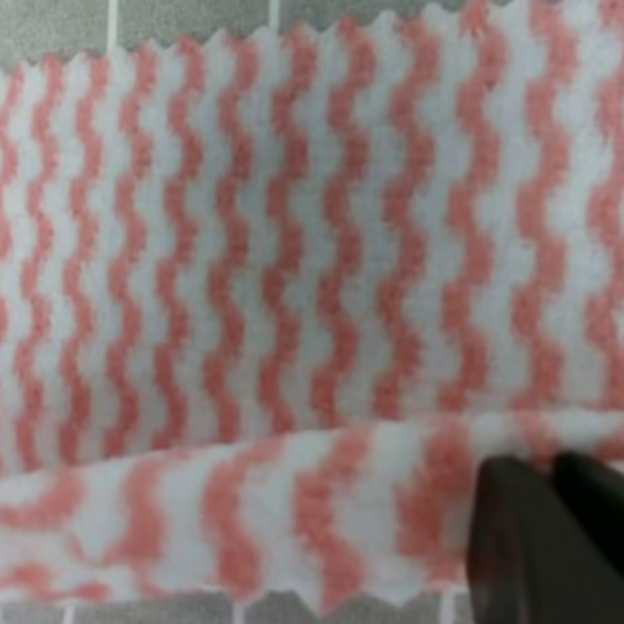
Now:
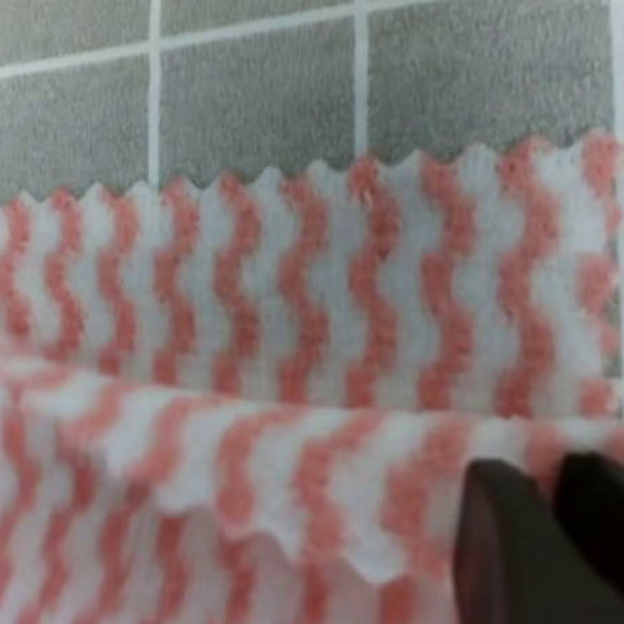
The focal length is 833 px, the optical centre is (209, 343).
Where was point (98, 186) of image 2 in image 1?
[221, 32]
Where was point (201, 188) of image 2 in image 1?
[320, 31]
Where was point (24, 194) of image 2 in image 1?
[151, 41]
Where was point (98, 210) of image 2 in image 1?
[221, 53]
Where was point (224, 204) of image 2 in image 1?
[341, 43]
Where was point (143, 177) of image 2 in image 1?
[264, 24]
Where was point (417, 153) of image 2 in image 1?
out of view
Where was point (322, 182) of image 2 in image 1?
[435, 20]
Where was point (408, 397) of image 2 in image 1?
[507, 211]
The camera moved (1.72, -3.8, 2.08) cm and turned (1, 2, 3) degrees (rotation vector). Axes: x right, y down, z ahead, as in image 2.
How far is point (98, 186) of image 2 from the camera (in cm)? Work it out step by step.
Same point in image 1: (221, 32)
Lens distortion: small
With the camera's turn undone = (221, 32) rotated by (-1, -2, -3) degrees = (176, 49)
Shift in y = 49 - 186 = -137 px
Pixels from centre = 49 - 343 = -294 px
Depth = (focal length × move down - pixels from centre × move ahead) / shift = (833 × (-3.8) - (-294) × 2.08) / (-137) = (-3165.4 - (-611.52)) / (-137) = -2553.88 / (-137) = 18.6 cm
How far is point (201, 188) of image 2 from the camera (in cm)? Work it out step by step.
Same point in image 1: (320, 31)
Lens distortion: small
With the camera's turn undone = (320, 31) rotated by (-1, -2, -3) degrees = (274, 44)
Shift in y = 44 - 188 = -144 px
Pixels from centre = 44 - 343 = -299 px
Depth = (focal length × move down - pixels from centre × move ahead) / shift = (833 × (-3.8) - (-299) × 2.08) / (-144) = (-3165.4 - (-621.92)) / (-144) = -2543.48 / (-144) = 17.7 cm
